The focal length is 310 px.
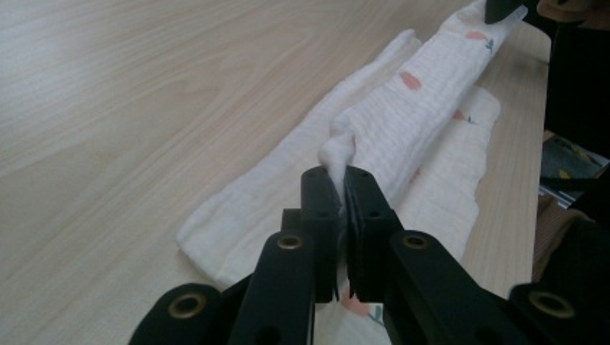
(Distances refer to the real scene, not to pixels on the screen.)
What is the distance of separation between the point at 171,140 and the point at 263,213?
0.074 meters

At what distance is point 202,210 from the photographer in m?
0.163

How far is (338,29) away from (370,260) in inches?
11.21

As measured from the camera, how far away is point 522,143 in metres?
0.271

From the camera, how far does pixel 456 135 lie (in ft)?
0.834

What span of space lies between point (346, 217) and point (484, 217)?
0.530ft

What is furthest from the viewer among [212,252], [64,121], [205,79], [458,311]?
[205,79]

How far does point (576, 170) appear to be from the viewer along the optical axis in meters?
1.354

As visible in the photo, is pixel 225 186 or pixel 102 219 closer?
pixel 102 219

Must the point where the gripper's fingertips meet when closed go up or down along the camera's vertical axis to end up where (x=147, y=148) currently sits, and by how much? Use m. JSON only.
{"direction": "up", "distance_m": 0.021}

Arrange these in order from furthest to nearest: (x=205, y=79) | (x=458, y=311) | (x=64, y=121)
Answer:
1. (x=205, y=79)
2. (x=64, y=121)
3. (x=458, y=311)

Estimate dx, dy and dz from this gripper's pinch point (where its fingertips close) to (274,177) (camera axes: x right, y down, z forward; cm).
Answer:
(-2.8, -0.5, 7.0)

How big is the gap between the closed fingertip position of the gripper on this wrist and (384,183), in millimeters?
56

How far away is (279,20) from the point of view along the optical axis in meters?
0.293

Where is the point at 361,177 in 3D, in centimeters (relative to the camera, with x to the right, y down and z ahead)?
(1.9, 0.2, 10.4)

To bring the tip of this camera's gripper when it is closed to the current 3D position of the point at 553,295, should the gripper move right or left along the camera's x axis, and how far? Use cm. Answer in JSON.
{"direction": "right", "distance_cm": 3.5}

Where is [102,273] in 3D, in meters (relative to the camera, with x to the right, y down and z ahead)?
(-0.091, 0.045, 0.139)

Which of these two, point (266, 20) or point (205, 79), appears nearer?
point (205, 79)

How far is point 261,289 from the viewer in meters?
0.057

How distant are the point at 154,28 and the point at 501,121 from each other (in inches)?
12.12

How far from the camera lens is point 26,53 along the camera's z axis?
200 mm

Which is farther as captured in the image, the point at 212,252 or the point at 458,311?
the point at 212,252

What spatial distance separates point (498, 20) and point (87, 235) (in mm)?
309

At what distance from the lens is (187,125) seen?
0.647 feet

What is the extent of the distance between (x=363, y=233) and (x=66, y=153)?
17.1 cm

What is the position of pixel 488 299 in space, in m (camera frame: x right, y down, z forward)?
(0.031, 0.022, 0.053)

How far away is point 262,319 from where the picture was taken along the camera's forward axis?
5.1 cm
